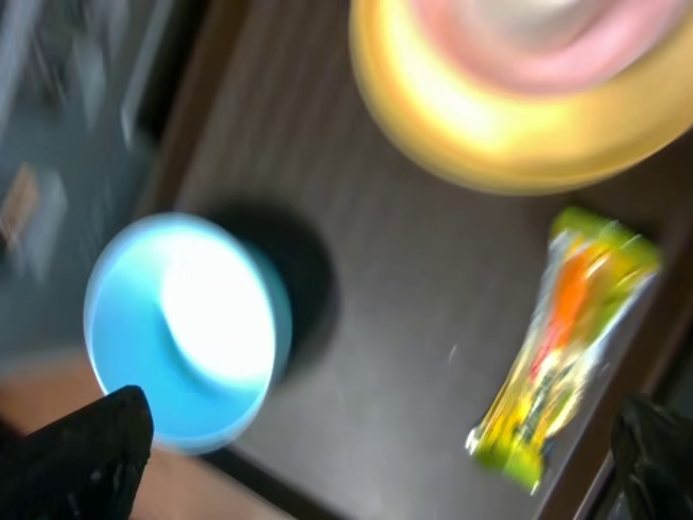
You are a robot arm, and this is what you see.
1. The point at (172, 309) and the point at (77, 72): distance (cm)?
around 14.5 cm
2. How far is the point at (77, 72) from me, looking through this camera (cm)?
around 24.3 cm
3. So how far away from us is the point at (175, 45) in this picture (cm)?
around 28.0 cm
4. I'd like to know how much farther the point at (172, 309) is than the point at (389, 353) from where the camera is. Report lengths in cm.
around 4.6 cm
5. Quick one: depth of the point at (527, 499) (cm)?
around 24.1 cm
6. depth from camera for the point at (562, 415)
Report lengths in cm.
around 22.2 cm
